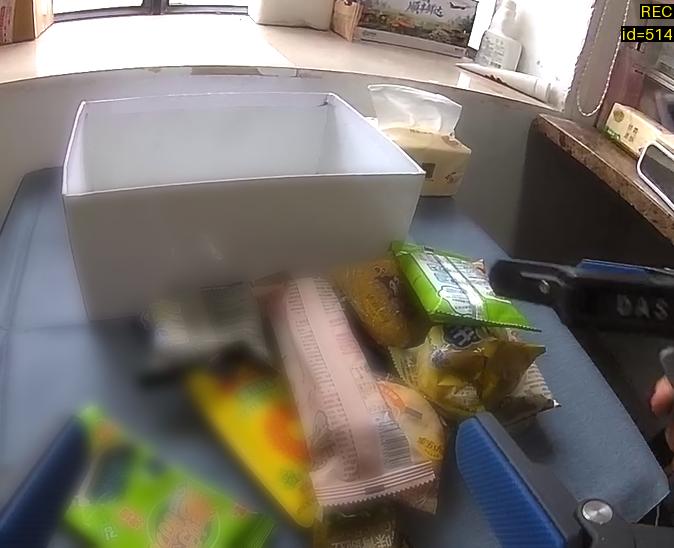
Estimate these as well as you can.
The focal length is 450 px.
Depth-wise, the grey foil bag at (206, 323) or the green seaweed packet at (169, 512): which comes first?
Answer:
The green seaweed packet.
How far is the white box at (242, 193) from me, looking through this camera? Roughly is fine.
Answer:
Approximately 12 inches.
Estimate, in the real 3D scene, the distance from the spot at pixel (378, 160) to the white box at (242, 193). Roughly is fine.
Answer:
Approximately 7 inches.
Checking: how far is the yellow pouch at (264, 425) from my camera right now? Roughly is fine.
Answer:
Approximately 11 inches.
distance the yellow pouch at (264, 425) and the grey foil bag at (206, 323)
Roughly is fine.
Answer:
Approximately 3 inches.
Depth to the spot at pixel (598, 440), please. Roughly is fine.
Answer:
Approximately 13 inches.
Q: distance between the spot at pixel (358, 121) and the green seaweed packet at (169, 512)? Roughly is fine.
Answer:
Approximately 16 inches.
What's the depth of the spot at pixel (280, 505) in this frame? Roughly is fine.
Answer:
Approximately 10 inches.
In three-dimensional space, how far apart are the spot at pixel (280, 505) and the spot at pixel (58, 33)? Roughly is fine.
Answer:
Approximately 35 inches.
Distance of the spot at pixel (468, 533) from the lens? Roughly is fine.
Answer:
Approximately 10 inches.
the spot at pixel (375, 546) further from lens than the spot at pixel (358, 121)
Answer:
Nope.
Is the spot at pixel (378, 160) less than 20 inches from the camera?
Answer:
Yep.
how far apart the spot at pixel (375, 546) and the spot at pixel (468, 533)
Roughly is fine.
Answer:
Approximately 3 inches.
